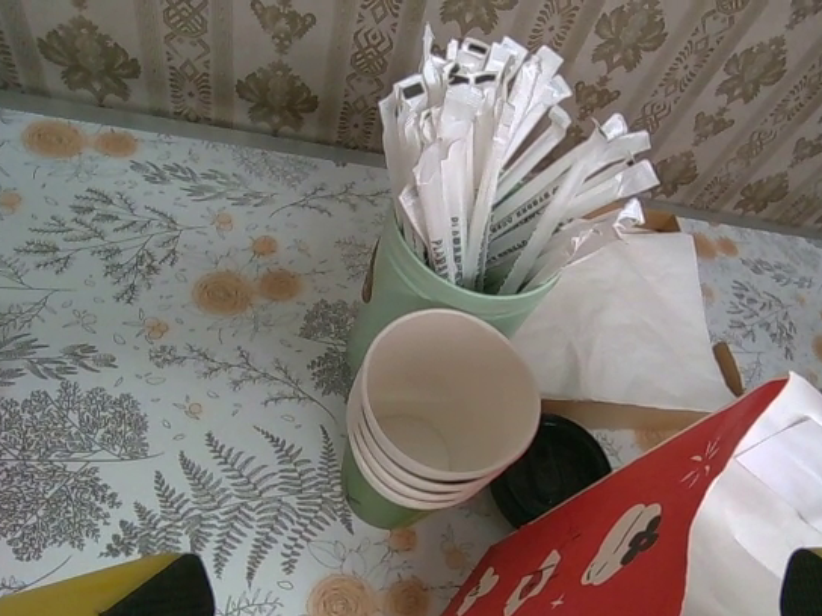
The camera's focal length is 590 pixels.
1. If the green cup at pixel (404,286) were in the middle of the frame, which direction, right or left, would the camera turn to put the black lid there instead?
right
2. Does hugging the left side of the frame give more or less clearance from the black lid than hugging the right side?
more
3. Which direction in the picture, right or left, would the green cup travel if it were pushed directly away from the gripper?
left
